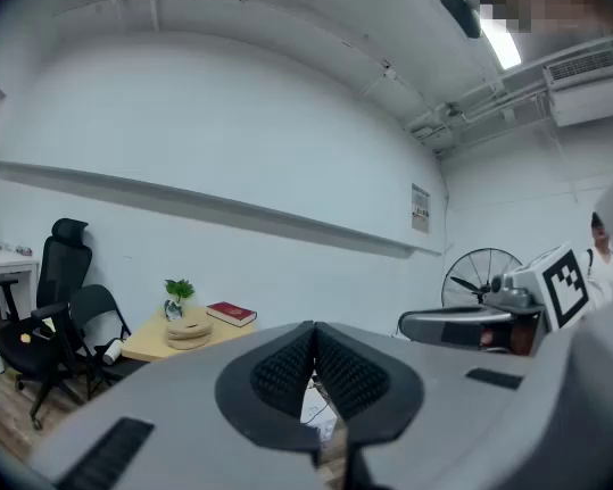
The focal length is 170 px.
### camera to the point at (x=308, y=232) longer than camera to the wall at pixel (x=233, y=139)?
Yes.

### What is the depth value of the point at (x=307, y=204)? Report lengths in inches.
It's about 50.0 inches away.

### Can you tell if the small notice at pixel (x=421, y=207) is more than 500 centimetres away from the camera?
No.

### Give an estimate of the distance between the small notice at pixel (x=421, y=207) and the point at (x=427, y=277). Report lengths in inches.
It's about 38.5 inches.

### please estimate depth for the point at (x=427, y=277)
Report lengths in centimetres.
205.3 centimetres, roughly.

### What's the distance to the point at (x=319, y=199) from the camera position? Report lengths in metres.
About 1.308 metres.

